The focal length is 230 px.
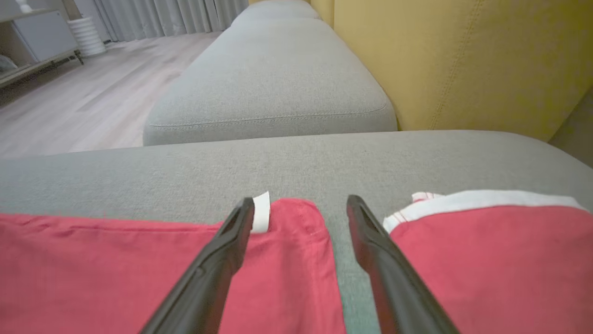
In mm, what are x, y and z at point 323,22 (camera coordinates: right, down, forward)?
(127, -791, 1098)

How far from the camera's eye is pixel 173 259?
0.169 meters

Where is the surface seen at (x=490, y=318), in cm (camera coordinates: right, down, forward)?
(10.2, 7.0, 11.6)

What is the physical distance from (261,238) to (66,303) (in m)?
0.140

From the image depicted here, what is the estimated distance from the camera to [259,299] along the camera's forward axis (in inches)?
5.64

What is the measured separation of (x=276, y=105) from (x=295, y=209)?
33.1 centimetres

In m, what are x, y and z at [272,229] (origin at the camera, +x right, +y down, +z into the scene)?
(-0.019, 0.034, 0.177)

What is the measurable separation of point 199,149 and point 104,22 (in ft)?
13.043

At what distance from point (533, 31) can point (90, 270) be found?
1.963 feet

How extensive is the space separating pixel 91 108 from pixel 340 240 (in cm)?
185.0

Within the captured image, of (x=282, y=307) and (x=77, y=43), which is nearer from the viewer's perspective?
(x=282, y=307)

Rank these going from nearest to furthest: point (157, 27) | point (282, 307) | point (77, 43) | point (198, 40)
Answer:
point (282, 307), point (77, 43), point (198, 40), point (157, 27)

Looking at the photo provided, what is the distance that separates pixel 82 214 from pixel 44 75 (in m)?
3.008

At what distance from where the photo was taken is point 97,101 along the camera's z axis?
1437 mm

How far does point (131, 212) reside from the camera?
0.217 meters

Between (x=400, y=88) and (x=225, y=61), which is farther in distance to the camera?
(x=225, y=61)

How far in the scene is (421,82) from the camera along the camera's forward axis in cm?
43.3

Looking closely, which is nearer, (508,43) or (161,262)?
(161,262)

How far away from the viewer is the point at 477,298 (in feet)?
0.401

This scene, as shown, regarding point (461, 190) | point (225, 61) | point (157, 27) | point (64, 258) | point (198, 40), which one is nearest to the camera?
point (64, 258)

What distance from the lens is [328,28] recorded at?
98.2cm

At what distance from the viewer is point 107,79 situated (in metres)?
1.785

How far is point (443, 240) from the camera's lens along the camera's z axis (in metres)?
0.154
